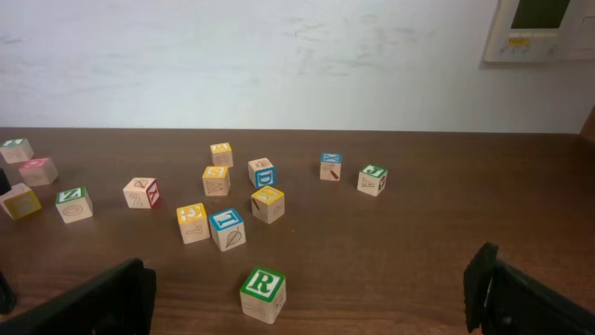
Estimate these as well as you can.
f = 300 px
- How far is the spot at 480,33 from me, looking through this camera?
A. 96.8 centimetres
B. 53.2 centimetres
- B
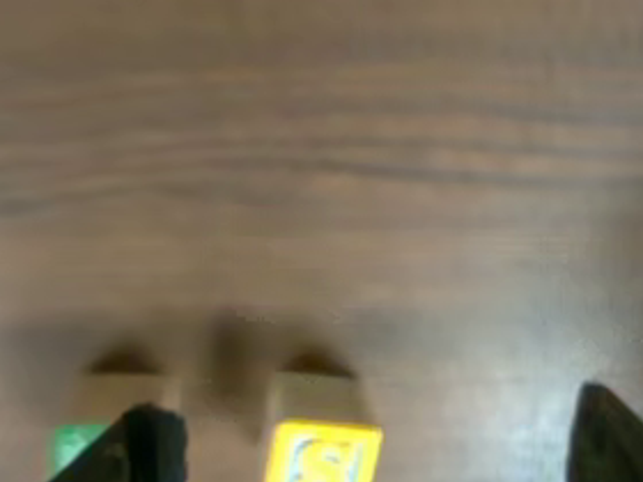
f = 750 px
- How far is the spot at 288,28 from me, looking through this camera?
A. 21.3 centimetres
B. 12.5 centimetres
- A
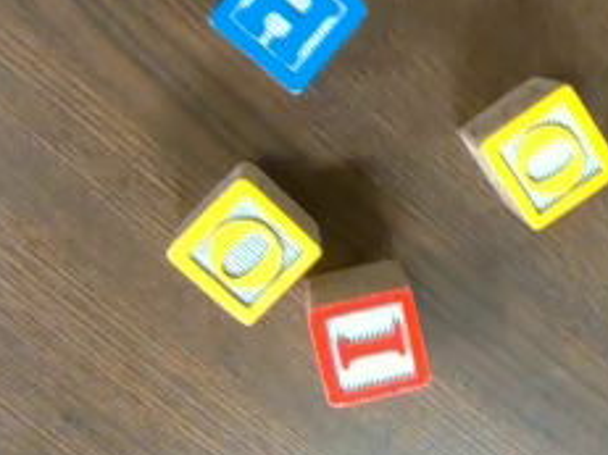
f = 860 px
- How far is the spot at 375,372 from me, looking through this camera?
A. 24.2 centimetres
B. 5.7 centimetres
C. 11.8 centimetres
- A
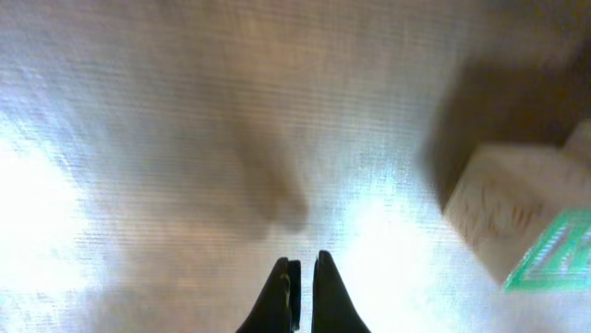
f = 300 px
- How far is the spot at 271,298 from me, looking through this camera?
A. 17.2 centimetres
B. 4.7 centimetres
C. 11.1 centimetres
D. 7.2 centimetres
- D
